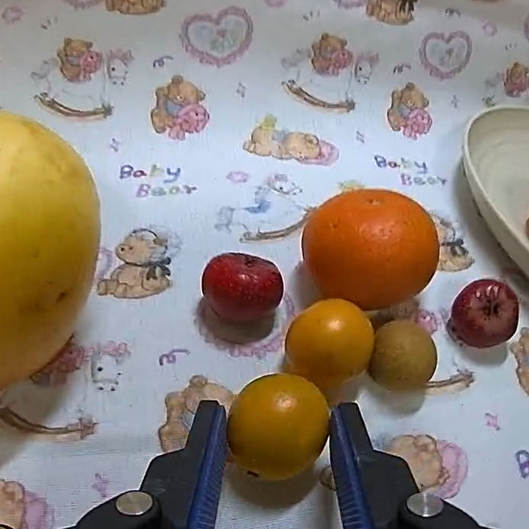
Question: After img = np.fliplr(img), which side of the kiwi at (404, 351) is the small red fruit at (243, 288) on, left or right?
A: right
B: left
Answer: A

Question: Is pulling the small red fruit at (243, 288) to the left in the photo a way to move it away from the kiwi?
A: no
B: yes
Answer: B

